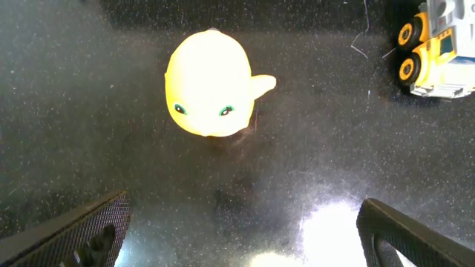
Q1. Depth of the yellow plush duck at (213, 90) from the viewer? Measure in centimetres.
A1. 14.2 cm.

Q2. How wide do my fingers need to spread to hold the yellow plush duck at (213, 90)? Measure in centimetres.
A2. 6.4 cm.

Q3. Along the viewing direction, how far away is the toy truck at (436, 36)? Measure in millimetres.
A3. 231 mm.

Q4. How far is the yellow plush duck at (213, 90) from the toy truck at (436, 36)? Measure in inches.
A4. 9.3 in.

